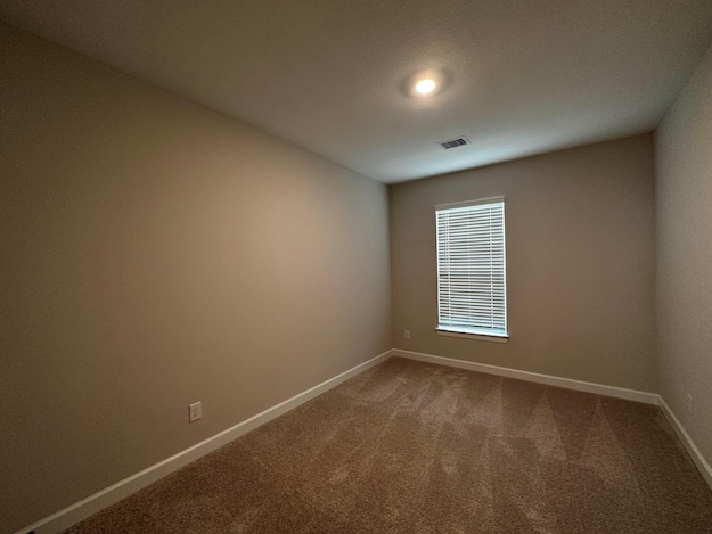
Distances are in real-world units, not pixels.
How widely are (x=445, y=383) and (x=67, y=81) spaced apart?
380cm

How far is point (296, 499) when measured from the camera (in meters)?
1.68

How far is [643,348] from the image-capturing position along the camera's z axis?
9.04 ft

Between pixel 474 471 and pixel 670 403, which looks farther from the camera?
pixel 670 403

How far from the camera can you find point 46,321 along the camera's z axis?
1.47m

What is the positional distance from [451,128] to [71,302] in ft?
9.43

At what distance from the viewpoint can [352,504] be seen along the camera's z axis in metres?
1.63

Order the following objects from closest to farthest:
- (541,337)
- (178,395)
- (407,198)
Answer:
(178,395), (541,337), (407,198)

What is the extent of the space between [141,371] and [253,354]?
80 cm

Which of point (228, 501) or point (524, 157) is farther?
point (524, 157)

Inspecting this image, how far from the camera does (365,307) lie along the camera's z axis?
377cm

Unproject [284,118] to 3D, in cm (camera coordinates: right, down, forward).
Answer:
(-57, -118, 233)

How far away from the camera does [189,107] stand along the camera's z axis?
81.3 inches

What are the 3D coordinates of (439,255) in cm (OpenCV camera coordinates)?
(111, -16, 394)

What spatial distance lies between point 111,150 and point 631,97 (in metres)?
3.43

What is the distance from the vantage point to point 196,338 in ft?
6.83

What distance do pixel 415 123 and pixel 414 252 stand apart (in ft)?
6.46

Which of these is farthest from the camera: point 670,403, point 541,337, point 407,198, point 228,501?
point 407,198

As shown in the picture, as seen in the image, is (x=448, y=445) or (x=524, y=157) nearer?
(x=448, y=445)

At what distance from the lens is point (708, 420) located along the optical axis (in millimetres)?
1744

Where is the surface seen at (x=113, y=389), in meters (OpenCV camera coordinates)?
(-1.39, 0.70, 1.69)

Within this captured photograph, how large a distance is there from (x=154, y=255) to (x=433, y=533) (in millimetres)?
2197

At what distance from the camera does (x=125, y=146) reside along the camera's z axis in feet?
5.76
